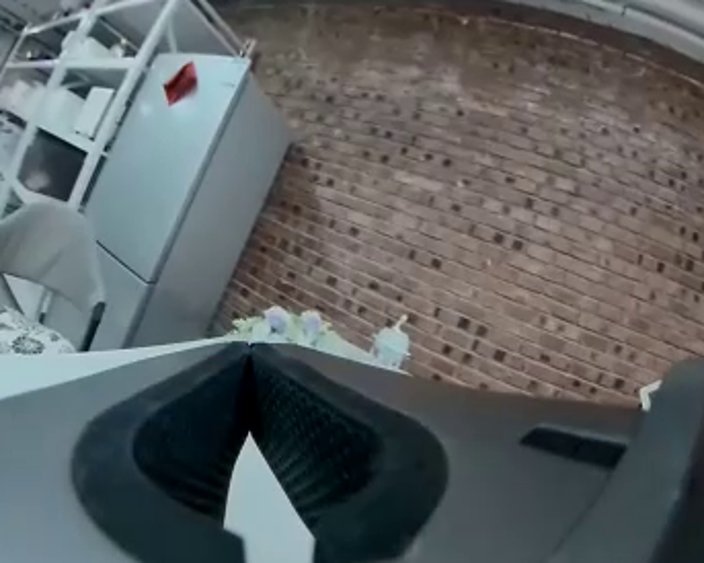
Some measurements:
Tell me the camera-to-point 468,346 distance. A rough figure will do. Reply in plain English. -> Around 1.3 metres.
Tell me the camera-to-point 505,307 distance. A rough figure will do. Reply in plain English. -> Around 1.3 metres.
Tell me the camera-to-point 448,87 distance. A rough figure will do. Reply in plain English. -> Around 1.3 metres.
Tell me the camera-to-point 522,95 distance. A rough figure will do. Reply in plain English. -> Around 1.3 metres.
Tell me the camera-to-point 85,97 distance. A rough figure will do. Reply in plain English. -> Around 1.2 metres.
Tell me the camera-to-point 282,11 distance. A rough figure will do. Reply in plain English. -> Around 1.5 metres.
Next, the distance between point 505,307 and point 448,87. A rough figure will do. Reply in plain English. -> approx 1.0 metres
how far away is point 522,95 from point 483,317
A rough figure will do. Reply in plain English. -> Roughly 1.0 metres.
